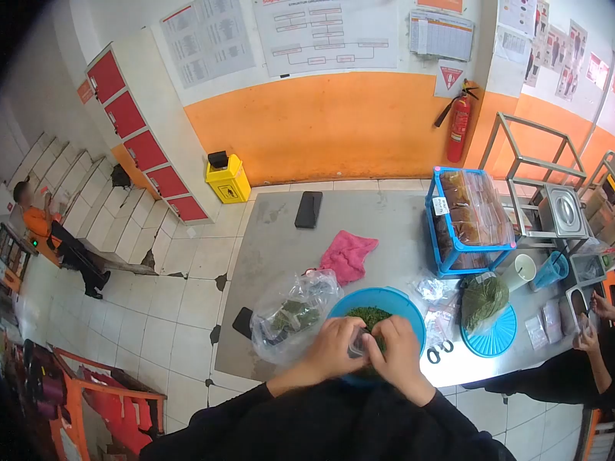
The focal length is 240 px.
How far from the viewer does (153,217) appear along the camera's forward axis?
6.493 feet

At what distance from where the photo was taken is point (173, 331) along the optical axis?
1.536 meters

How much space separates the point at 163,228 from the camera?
194.9 centimetres

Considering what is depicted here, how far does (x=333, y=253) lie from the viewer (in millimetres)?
727

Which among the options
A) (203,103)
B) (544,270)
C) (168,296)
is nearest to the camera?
(544,270)

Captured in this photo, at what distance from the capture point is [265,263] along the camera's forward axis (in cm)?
77.9

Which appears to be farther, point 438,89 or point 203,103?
point 203,103

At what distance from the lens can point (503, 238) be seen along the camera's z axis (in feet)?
1.453

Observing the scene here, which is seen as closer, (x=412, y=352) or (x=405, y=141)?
(x=412, y=352)

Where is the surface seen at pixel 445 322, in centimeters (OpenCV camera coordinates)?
(38.1, 26.2, 54.3)

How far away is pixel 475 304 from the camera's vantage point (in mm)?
486

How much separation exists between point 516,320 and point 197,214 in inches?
88.50

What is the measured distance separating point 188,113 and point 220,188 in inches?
28.28

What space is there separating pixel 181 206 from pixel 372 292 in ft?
6.300

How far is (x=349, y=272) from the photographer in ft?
2.224

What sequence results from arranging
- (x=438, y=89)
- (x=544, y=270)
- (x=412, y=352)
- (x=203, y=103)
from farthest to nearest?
(x=203, y=103) > (x=438, y=89) > (x=544, y=270) > (x=412, y=352)

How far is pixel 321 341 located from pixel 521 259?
0.614 m

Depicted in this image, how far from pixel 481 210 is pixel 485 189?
0.300ft

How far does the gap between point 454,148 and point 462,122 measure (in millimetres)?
251

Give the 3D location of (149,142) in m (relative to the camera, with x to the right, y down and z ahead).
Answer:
(-1.080, -0.583, 1.242)

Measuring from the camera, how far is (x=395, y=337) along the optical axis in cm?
31.3

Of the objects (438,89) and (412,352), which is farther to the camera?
(438,89)

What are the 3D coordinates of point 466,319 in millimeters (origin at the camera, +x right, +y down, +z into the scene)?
(421, 241, 491)
